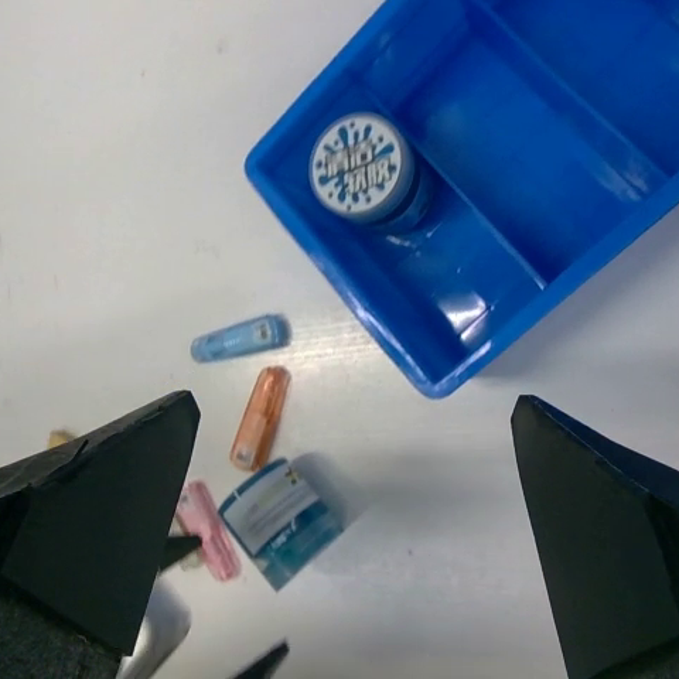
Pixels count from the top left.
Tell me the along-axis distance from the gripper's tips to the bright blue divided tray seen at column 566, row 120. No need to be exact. Around 26 centimeters
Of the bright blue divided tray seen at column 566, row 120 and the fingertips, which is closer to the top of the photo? The bright blue divided tray seen at column 566, row 120
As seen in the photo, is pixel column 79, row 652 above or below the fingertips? Below
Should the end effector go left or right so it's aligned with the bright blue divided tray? Right
